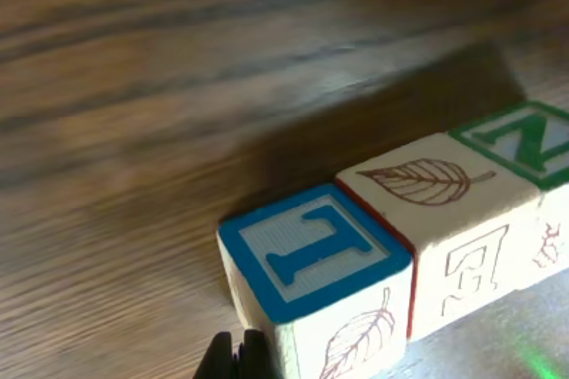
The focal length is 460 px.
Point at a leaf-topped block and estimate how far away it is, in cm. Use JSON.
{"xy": [451, 204], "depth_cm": 9.4}
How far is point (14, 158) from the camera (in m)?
0.079
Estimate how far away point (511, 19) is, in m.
0.105
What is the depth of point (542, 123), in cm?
11.2
